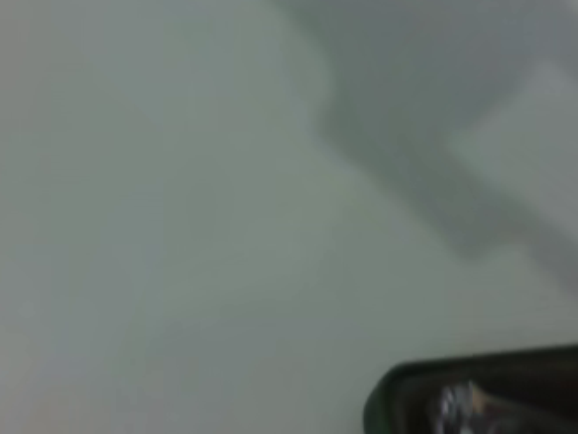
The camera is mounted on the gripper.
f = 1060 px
(1) Is the spot at x=58, y=385 less than 15 cm from the camera?
Options: Yes | No
Solution: No
(2) Tell me how far into the scene the spot at x=215, y=357 sits, measured from the camera.
Options: 43.0 cm | 14.0 cm | 8.0 cm | 24.5 cm
Solution: 24.5 cm
(3) More than 10 cm between the camera and the spot at x=158, y=101?
Options: No | Yes
Solution: Yes
(4) How far would I have to move to get from the spot at x=260, y=252 to the spot at x=58, y=385 in a straight line?
Options: 3.5 cm | 6.0 cm
Solution: 6.0 cm
